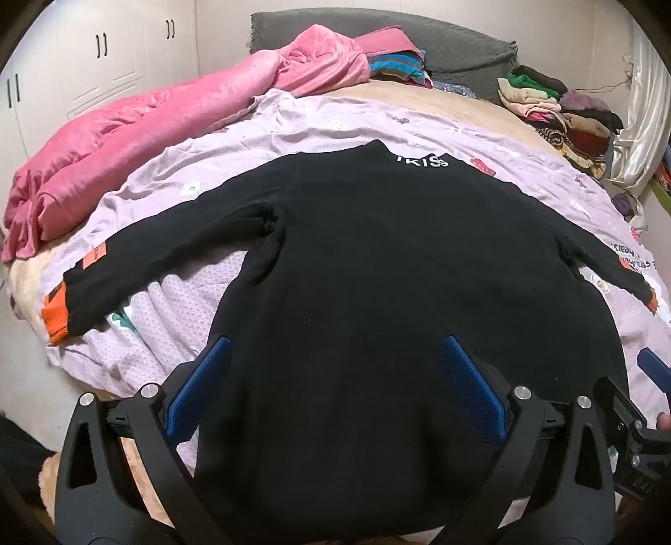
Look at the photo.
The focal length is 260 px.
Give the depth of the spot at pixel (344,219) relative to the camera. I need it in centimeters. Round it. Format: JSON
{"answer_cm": 25}
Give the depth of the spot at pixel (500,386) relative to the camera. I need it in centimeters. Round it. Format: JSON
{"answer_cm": 7}
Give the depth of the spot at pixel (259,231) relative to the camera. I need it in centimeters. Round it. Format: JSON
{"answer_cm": 23}
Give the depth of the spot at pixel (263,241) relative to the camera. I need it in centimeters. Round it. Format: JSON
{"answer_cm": 23}
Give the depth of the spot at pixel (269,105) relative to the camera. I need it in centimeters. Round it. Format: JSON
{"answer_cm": 60}
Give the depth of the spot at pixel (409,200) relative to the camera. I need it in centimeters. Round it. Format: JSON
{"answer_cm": 28}
